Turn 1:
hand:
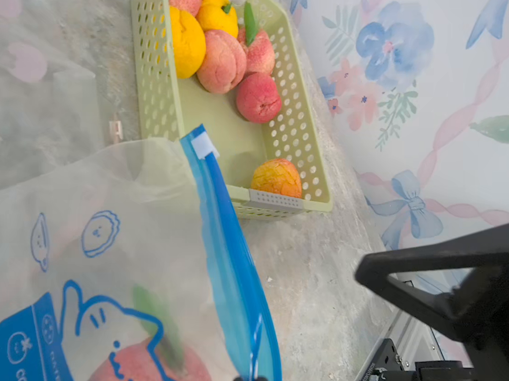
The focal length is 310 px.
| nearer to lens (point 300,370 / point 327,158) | point 300,370 |
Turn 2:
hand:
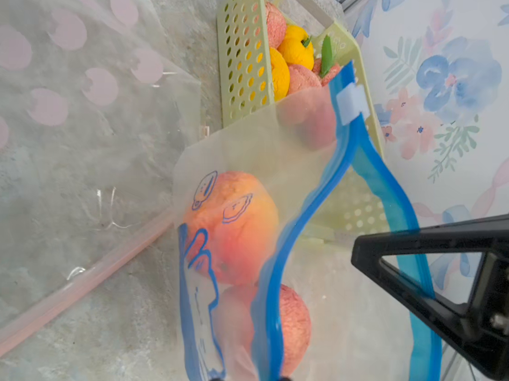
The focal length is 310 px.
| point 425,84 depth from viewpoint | 668 millimetres |
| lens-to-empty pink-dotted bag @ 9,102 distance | 200 millimetres |
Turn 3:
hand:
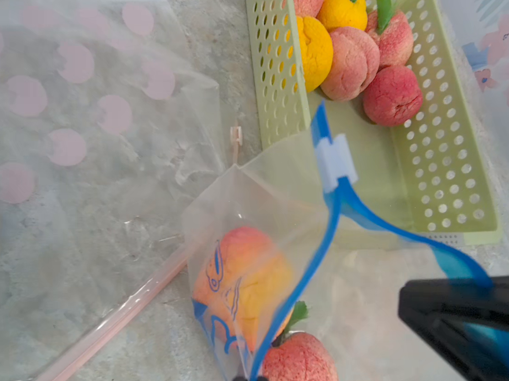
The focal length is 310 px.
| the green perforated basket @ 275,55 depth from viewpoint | 269 millimetres |
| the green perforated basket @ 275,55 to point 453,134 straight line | 204 millimetres |
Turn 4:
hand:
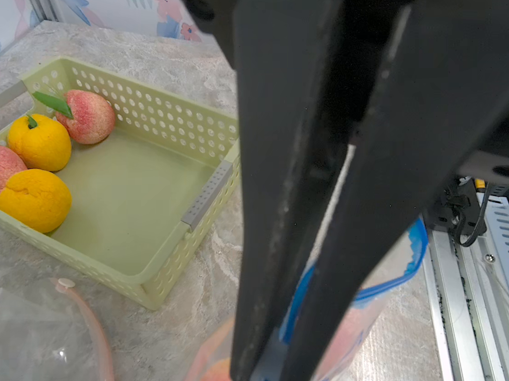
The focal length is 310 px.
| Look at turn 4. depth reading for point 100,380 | 254 millimetres |
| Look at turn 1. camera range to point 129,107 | 312 millimetres |
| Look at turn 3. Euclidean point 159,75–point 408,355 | 334 millimetres |
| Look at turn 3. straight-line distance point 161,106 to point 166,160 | 44 millimetres |
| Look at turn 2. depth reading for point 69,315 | 186 millimetres |
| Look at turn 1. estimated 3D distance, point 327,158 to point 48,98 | 457 millimetres |
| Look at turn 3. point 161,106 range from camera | 257 millimetres |
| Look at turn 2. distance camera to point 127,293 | 214 millimetres |
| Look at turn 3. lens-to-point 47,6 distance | 240 millimetres |
